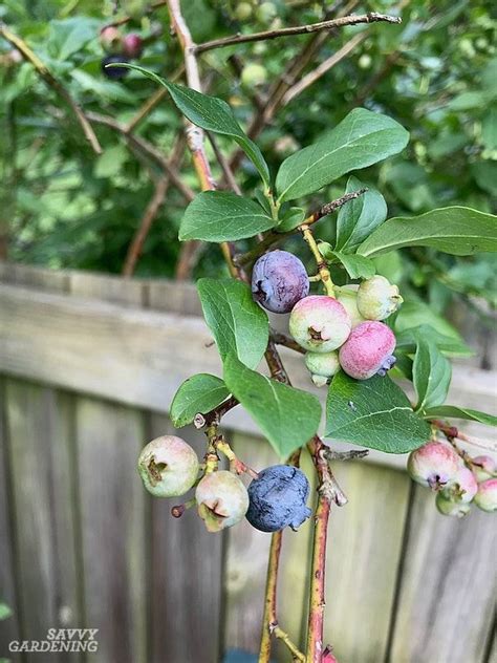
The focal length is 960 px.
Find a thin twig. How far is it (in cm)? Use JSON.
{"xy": [297, 30], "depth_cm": 22.0}
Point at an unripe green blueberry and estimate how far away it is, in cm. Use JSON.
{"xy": [168, 467], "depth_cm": 19.0}
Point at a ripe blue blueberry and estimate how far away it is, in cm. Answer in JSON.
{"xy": [278, 498], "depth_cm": 19.4}
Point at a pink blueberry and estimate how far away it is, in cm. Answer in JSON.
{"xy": [320, 323], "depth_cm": 18.8}
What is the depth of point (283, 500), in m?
0.194
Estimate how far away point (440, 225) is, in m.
0.204
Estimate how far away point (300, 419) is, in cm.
17.1
